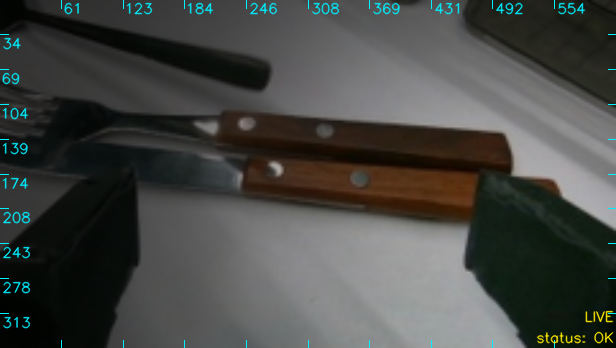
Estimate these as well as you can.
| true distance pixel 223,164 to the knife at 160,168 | 2.1 centimeters |
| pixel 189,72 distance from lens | 17.1 centimeters |
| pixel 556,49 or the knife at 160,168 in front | the knife at 160,168 |
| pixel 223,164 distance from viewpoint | 14.8 centimeters |
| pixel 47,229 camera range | 6.1 centimeters |
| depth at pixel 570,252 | 7.4 centimeters |
